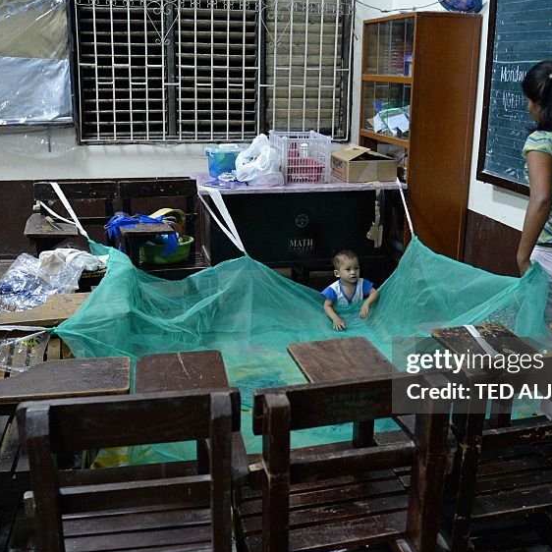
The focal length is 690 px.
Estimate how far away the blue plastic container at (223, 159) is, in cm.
465.6
